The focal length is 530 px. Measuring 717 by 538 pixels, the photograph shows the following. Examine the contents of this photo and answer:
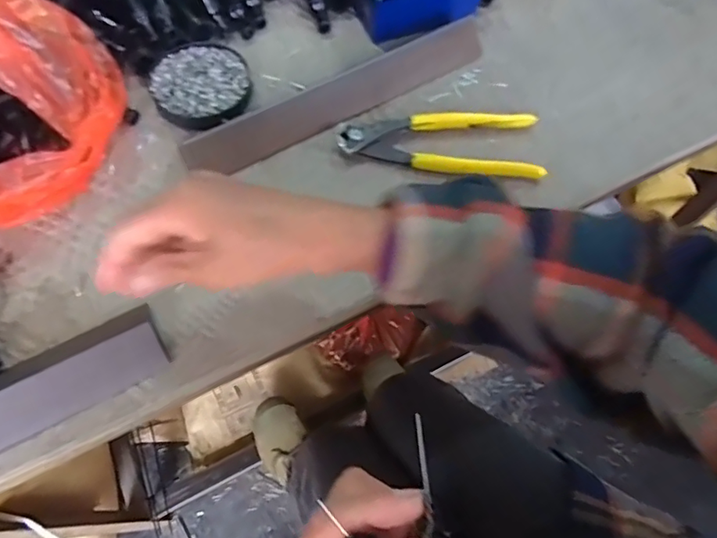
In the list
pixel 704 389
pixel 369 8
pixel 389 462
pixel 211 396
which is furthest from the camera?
pixel 211 396

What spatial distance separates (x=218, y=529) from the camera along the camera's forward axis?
1.038m

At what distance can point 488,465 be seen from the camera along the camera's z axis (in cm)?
53.8

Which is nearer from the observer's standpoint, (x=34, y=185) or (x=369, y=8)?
(x=34, y=185)

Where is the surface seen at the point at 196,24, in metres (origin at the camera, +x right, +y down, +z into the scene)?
(-0.145, -0.219, 0.467)

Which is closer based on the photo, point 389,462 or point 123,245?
point 123,245

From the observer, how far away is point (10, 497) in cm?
53.7

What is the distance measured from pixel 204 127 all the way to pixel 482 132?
0.235 meters

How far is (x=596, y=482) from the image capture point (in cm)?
52.6

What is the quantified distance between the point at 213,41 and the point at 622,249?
0.389m

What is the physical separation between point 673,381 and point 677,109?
314 millimetres

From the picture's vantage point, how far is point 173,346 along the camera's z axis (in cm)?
35.8

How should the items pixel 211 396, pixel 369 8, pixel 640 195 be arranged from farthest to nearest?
pixel 640 195 → pixel 211 396 → pixel 369 8

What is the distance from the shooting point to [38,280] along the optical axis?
1.220 feet

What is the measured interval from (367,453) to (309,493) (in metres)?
0.074

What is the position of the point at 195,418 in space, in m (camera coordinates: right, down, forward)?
(-0.318, 0.291, 1.013)

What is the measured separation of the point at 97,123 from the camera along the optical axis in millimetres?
387

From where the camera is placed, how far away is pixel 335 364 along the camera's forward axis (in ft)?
3.446

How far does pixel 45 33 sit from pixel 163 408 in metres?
0.290

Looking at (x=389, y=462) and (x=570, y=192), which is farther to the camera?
(x=389, y=462)

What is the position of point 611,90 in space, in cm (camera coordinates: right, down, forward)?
(22.8, -16.1, 47.9)

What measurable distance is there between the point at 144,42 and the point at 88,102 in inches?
3.63

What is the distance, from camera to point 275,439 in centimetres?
92.4
